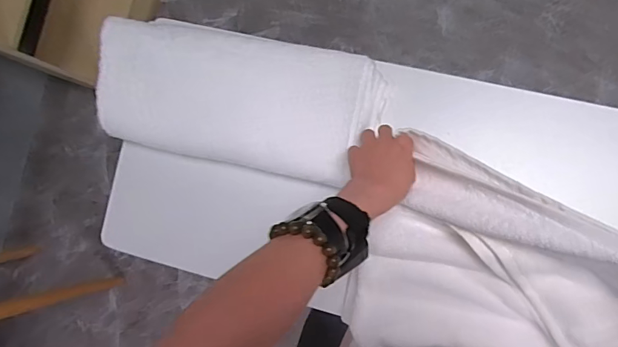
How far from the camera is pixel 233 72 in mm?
660

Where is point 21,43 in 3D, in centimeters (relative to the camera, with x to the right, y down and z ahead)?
(-75.6, -34.2, 128.4)

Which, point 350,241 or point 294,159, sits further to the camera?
point 294,159

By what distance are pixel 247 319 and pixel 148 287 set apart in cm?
139.1

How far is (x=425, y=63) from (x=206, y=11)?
805 millimetres

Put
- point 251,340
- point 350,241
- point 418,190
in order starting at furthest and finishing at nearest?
point 418,190
point 350,241
point 251,340

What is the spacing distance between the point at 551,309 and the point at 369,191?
285mm

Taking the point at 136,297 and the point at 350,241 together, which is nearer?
the point at 350,241

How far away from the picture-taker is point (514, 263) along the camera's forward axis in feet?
1.550

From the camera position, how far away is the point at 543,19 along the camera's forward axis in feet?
4.256

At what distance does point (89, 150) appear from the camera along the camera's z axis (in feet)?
5.364

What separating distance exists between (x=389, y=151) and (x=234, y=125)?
0.942ft

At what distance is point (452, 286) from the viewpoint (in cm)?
55.3

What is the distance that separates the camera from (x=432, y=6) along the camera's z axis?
1400 mm

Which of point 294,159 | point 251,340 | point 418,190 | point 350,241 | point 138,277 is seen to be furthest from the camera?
point 138,277

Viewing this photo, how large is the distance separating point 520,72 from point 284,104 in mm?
1002

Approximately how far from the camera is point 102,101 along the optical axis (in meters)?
0.703

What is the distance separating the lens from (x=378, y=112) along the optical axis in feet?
2.115

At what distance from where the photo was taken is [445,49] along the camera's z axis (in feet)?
4.552

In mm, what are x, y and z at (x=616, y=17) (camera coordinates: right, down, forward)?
(971, -496, 1259)

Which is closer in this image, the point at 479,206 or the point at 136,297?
the point at 479,206

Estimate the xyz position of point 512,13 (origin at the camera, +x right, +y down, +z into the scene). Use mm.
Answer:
(654, -515, 1324)

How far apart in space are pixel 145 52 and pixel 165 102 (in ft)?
0.246
